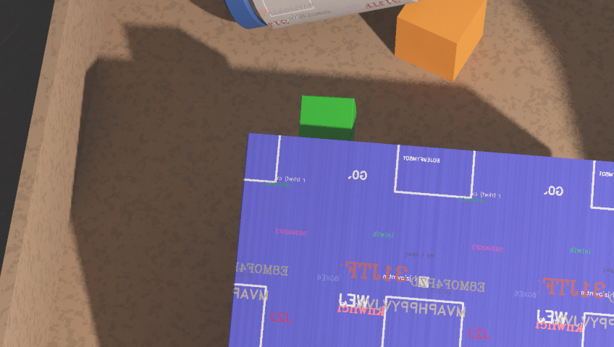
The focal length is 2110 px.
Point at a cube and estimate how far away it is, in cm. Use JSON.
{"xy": [439, 34], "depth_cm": 124.1}
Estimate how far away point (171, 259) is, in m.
1.205
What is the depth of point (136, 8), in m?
1.301
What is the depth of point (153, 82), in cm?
127.1
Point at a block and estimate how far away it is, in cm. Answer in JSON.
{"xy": [327, 118], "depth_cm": 113.7}
